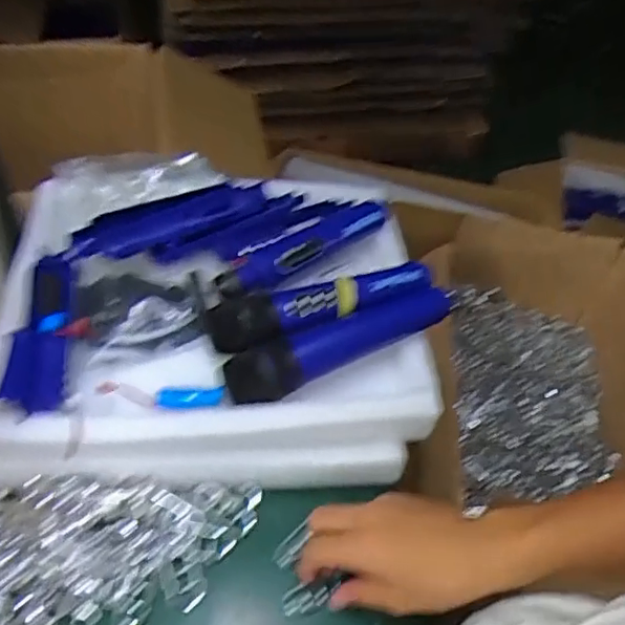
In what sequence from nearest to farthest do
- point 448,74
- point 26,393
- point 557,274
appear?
point 26,393 < point 557,274 < point 448,74

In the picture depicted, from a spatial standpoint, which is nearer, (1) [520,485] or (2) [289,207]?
(2) [289,207]

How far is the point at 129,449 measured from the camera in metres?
0.478

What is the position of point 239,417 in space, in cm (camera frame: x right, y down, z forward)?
(-5.5, 8.0, 47.4)

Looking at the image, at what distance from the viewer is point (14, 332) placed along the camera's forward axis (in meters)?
0.505

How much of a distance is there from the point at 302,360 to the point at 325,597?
0.181 meters

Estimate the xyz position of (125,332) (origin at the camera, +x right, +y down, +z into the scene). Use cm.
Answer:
(-15.4, 1.7, 51.4)

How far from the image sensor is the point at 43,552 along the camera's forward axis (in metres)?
0.453

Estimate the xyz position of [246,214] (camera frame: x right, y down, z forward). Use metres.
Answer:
(-0.065, -0.097, 0.614)

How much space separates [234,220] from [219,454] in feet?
0.761

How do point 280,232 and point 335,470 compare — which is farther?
point 280,232

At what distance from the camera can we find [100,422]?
1.529 ft

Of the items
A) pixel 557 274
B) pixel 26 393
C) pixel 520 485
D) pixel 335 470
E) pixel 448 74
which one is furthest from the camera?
pixel 448 74

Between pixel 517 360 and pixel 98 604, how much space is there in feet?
2.617

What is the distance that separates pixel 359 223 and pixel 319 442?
0.725ft

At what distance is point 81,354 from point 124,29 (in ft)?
7.858

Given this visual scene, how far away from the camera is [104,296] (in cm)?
54.8

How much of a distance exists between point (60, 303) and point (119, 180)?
15.6 cm

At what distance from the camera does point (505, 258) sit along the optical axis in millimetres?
1044

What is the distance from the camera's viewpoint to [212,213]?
607 mm

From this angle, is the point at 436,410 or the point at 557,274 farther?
the point at 557,274

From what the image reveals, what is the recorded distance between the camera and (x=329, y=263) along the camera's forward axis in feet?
1.969

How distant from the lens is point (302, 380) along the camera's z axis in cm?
49.9
